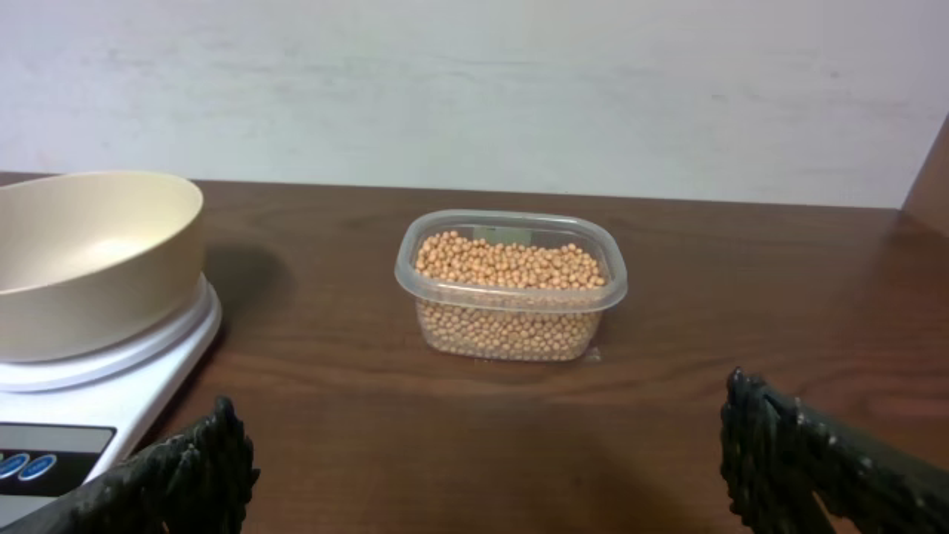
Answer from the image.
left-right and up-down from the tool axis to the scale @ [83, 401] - Left 0.226 m and down 0.116 m
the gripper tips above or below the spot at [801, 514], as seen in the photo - Above
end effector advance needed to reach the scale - 0.146 m
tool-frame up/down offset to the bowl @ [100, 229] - Down 0.056 m
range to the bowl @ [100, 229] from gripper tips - 0.398 m
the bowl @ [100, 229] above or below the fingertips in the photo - Above
